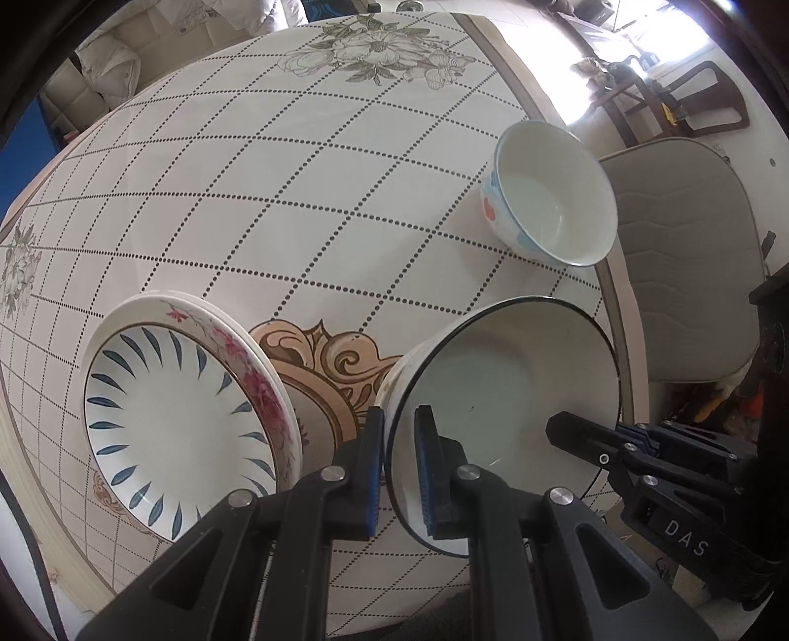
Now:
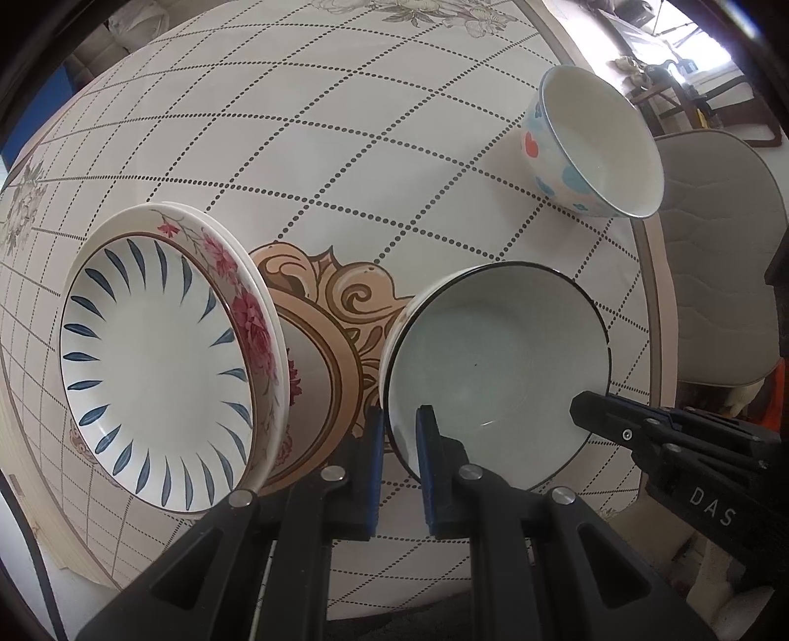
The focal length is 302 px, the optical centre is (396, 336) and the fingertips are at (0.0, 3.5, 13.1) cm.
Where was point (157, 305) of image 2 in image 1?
[176, 382]
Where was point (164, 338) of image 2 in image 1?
[185, 408]
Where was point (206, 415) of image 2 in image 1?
[232, 470]
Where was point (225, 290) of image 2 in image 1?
[235, 366]
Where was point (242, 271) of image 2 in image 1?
[250, 354]
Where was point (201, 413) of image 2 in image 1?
[226, 468]
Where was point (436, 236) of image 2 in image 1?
[410, 302]
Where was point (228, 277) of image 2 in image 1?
[238, 357]
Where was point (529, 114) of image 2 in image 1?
[487, 176]
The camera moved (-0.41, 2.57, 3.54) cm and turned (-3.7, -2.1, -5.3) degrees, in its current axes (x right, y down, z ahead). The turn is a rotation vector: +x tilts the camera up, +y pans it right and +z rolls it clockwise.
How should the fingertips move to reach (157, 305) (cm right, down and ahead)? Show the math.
In image 1: (176, 382)
Lens distortion: too large to triangulate
Estimated depth ~ 14.5 cm
Right of the camera ~ -14.9 cm
Down from the camera ~ -1.9 cm
Offset = (right, down, depth) - fingertips = (-14.9, -1.9, 14.5) - (0.0, 3.5, 13.1) = (-14.9, -5.4, 1.4) cm
Between the fingers? no
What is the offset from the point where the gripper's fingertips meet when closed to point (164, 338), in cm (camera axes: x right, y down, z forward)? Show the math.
In image 1: (185, 408)
Lens distortion: too large to triangulate
Estimated depth ~ 15.0 cm
Right of the camera ~ -14.7 cm
Down from the camera ~ 0.1 cm
Offset = (right, down, depth) - fingertips = (-14.7, 0.1, 15.0) - (0.0, 3.5, 13.1) = (-14.7, -3.4, 1.9) cm
Between the fingers? no
